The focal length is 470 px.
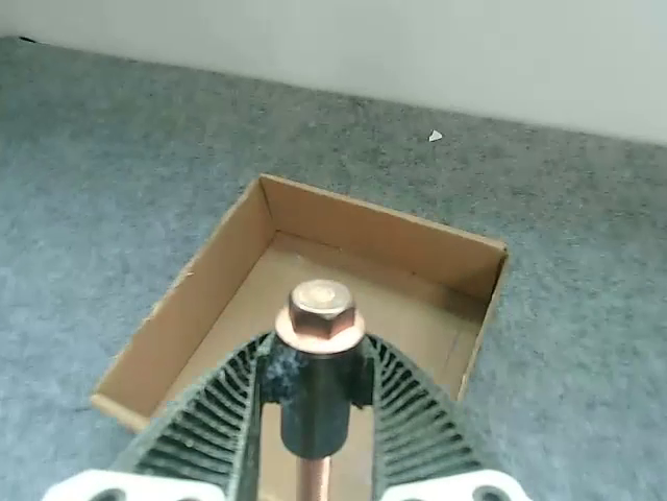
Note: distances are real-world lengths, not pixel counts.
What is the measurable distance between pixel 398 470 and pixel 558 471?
181mm

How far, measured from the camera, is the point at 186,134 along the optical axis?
15.85 inches

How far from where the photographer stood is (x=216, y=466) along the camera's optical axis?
0.257 ft

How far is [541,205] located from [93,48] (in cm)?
47.6

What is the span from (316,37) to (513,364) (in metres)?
0.288

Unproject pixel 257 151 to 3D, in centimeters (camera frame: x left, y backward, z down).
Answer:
(7.0, -37.8, -8.0)

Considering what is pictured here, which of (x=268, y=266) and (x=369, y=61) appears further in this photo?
(x=369, y=61)

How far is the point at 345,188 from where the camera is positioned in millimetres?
343

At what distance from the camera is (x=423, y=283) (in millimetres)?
286

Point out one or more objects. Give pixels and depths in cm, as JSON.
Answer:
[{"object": "black sleeve", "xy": [314, 408], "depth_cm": 10.9}, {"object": "box", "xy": [380, 223], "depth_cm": 26.5}, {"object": "copper bolt", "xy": [320, 314], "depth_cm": 9.8}]

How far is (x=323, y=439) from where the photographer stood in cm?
11.6

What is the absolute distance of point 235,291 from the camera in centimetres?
29.8

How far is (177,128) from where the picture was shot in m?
0.408

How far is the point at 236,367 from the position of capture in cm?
10.3

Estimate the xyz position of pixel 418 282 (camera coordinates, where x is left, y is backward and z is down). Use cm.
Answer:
(-4.5, -28.7, 1.9)

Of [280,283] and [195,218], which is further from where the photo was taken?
[195,218]

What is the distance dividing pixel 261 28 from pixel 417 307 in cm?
27.4

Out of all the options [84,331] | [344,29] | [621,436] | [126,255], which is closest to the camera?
[621,436]
